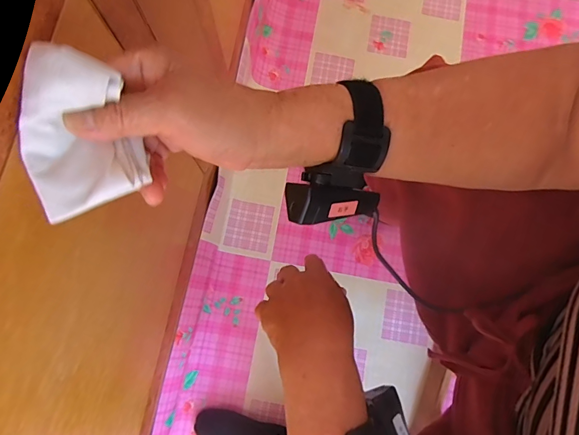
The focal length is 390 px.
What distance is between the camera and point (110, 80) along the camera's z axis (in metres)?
0.188

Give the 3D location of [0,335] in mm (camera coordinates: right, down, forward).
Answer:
(-159, 65, 213)

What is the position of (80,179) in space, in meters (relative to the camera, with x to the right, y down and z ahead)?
(-0.110, -0.020, 0.204)

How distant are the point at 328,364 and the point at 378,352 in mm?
481

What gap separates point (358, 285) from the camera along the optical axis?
746 mm

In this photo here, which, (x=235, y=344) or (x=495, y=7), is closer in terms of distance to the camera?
(x=235, y=344)

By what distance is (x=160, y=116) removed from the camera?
8.02 inches

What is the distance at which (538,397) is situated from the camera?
313 mm

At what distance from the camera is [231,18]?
2.641ft

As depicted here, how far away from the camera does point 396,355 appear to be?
0.718 metres

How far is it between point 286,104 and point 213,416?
0.621 metres

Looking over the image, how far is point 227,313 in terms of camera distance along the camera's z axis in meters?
0.720

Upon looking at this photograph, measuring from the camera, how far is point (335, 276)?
747mm

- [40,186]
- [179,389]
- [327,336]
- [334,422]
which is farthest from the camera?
[179,389]

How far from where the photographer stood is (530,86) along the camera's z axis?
0.247m

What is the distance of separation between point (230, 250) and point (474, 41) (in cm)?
68.8

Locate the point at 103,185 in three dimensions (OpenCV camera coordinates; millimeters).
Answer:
(-99, -17, 205)

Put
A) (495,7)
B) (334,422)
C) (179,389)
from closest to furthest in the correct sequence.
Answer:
(334,422) < (179,389) < (495,7)

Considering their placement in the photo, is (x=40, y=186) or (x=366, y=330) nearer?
(x=40, y=186)

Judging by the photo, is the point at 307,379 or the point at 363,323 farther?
the point at 363,323

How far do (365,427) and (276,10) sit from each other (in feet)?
2.668

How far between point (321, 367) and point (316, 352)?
0.011m

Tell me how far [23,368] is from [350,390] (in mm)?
211
